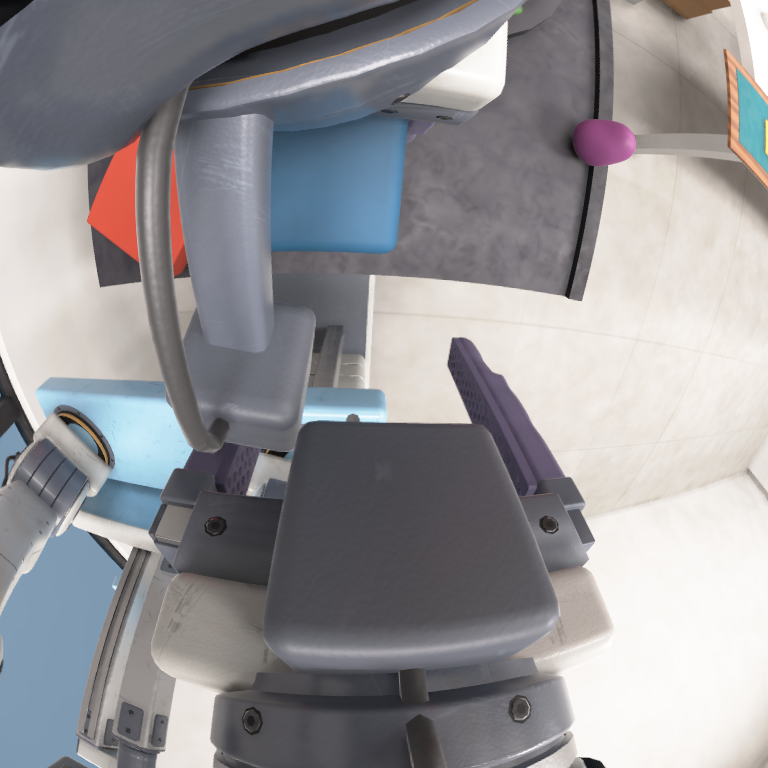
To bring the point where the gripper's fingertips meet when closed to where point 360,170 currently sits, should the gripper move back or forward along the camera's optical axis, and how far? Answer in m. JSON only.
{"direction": "back", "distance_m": 0.082}

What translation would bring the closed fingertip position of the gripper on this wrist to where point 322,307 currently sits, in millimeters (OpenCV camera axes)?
(-204, -243, 928)

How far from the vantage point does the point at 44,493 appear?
0.746 feet

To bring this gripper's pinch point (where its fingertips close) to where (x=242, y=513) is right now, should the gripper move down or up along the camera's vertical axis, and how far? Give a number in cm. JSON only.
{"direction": "down", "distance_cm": 4.4}

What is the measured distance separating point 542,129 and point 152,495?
819 millimetres

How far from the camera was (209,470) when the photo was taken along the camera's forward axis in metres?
0.077

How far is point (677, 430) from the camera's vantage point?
6.237 feet

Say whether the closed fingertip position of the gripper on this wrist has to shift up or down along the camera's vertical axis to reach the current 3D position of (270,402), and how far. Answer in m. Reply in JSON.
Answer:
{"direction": "down", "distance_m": 0.022}

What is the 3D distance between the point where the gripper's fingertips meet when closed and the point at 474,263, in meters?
0.382

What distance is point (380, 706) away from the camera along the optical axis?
0.92 inches

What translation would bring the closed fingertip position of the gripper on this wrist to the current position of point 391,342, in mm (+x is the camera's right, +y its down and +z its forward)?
(39, -161, 1254)

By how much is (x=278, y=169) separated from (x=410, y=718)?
0.405 feet

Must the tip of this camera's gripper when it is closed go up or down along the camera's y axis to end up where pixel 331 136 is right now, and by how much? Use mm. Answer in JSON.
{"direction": "up", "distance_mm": 56}

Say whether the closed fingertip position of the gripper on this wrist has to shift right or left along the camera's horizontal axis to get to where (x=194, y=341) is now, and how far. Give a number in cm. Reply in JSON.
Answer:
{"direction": "left", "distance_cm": 2.6}

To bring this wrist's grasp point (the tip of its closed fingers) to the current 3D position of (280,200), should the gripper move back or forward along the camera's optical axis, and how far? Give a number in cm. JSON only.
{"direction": "back", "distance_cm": 7.9}

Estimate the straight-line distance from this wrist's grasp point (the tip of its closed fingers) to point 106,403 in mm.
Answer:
375

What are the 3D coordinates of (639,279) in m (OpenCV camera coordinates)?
(1.305, -0.534, 1.270)

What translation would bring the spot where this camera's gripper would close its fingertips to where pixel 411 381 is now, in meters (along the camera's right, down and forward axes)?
(0.134, 0.007, 1.365)

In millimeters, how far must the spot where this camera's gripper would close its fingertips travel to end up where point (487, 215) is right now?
392

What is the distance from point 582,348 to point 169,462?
5.694ft
